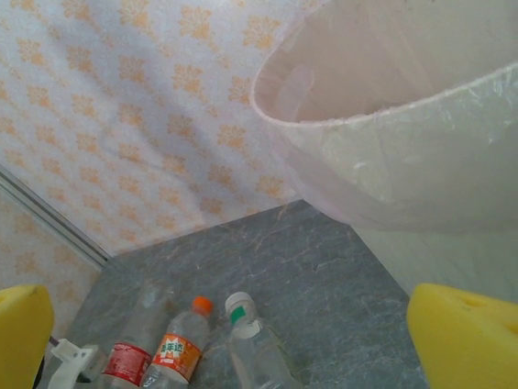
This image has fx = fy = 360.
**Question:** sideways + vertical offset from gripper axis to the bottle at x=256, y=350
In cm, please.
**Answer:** Go 3.2 cm right and 29.9 cm down.

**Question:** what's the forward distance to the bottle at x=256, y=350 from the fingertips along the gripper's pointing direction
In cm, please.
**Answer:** The bottle at x=256, y=350: 20.9 cm.

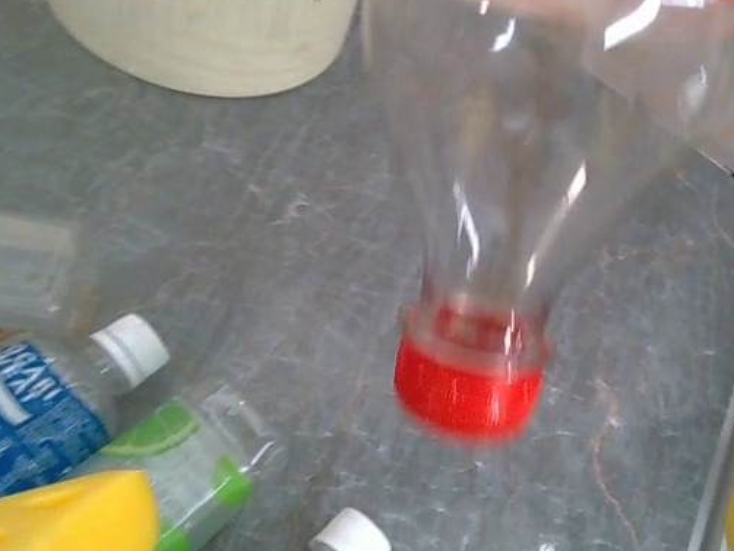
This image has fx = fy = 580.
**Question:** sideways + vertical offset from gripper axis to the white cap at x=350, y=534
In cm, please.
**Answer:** Go 3.9 cm left and 13.7 cm down.

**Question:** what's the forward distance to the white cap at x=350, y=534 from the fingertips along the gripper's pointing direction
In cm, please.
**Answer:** The white cap at x=350, y=534: 11.0 cm.

